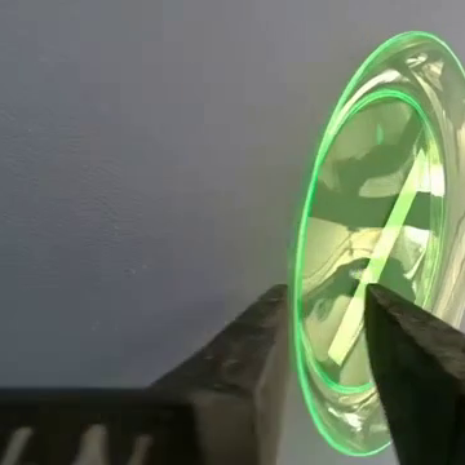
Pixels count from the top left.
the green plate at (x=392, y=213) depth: 160 millimeters
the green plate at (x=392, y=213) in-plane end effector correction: right: 29 millimeters; up: 9 millimeters
